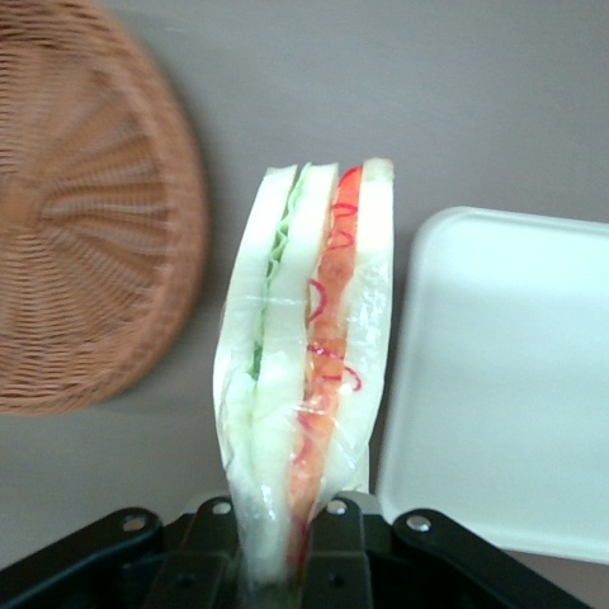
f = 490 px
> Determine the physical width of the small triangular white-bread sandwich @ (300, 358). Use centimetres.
5cm
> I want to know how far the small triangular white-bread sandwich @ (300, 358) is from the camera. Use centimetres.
14cm
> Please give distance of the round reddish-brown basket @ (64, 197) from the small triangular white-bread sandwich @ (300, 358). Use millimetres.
297mm
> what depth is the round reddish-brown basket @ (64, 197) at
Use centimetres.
35cm
